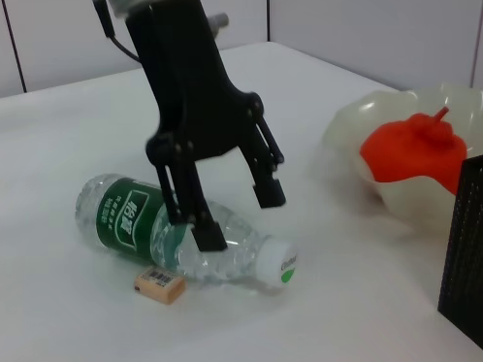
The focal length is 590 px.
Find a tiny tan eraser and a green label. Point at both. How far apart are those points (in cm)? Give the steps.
Tiny tan eraser: pixel (160, 284), depth ~ 42.0 cm
Green label: pixel (127, 217), depth ~ 43.8 cm
Difference in the image plane ~ 5.4 cm
Depth difference = 43.8 - 42.0 = 1.8 cm
Total distance = sqrt(difference in the image plane**2 + depth difference**2) = sqrt(5.4**2 + 1.8**2) = 5.7 cm
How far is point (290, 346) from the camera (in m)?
0.374
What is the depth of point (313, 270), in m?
0.441
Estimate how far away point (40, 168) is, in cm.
64.3
